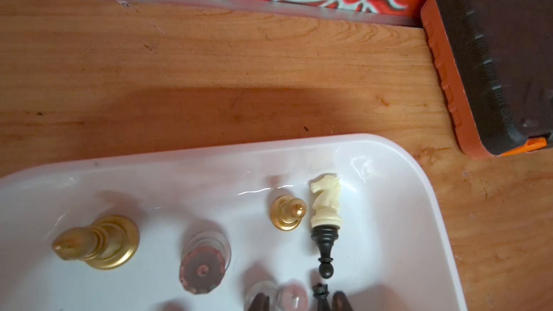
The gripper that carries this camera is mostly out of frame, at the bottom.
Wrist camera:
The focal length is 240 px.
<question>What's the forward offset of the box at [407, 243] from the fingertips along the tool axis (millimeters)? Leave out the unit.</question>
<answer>72</answer>
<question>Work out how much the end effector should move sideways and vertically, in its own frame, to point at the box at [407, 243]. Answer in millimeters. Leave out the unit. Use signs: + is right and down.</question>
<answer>(80, 38)</answer>
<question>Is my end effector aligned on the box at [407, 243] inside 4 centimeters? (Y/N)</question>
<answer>N</answer>
